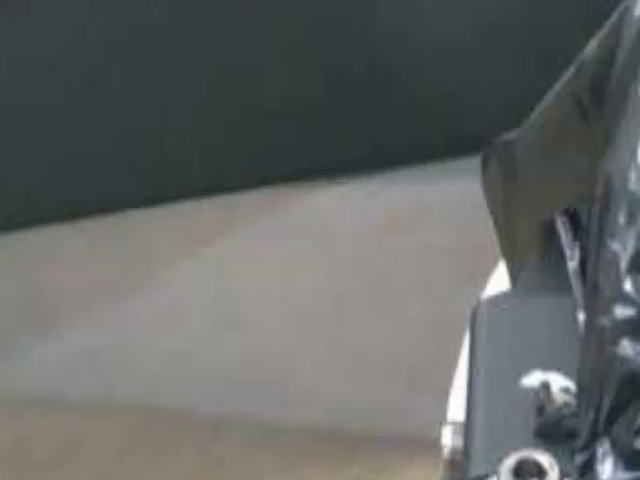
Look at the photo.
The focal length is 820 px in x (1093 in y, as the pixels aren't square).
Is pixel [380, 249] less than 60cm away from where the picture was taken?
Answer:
yes
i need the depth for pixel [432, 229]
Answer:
45cm
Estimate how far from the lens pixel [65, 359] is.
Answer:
54cm
